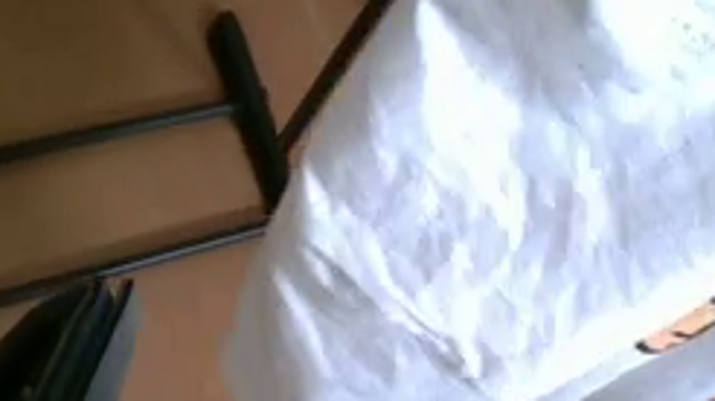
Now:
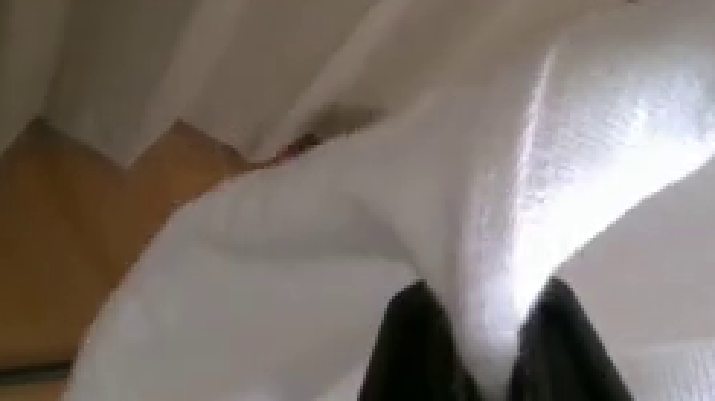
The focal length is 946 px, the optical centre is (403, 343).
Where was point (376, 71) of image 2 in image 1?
out of view
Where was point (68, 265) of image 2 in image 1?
[118, 13]
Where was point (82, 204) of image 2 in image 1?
out of view
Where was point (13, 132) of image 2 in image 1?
out of view
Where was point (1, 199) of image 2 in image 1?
out of view
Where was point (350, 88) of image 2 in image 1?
out of view
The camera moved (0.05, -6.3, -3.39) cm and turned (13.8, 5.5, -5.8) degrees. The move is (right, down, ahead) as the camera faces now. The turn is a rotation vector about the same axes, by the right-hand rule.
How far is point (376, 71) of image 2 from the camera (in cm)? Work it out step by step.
Match in image 1: out of view, so can't triangulate
Depth by eye ≈ 127.2 cm
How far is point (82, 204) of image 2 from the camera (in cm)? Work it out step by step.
Match in image 1: out of view, so can't triangulate
Depth by eye ≈ 129.2 cm
